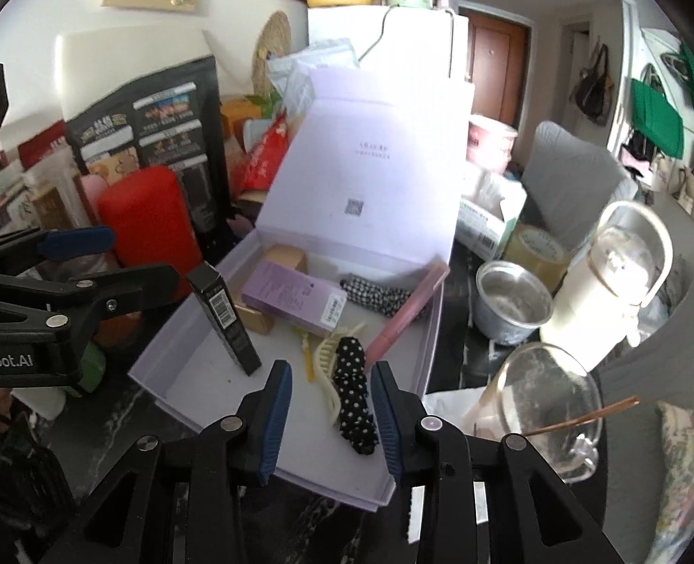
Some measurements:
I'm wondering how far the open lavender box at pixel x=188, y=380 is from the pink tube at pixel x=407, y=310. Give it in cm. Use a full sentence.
In the real scene, the pink tube at pixel x=407, y=310 and the open lavender box at pixel x=188, y=380 are separated by 22.0cm, point to point.
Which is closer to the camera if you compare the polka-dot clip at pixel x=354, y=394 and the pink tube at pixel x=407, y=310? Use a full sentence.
Of the polka-dot clip at pixel x=354, y=394 and the pink tube at pixel x=407, y=310, the lower depth value goes to the polka-dot clip.
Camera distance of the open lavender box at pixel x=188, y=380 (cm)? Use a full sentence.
In this image, the depth of the open lavender box at pixel x=188, y=380 is roughly 23.6cm.
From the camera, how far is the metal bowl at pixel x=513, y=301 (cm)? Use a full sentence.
The metal bowl at pixel x=513, y=301 is at a depth of 31.1cm.
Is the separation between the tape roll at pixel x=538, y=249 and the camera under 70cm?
Yes
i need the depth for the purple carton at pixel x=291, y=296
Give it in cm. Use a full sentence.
The purple carton at pixel x=291, y=296 is at a depth of 25.6cm.
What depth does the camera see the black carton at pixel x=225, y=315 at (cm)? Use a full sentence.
Relative to the camera, the black carton at pixel x=225, y=315 sits at a depth of 19.2cm.
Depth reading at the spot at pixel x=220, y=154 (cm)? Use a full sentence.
Looking through the camera, the spot at pixel x=220, y=154 is about 32.6cm away.
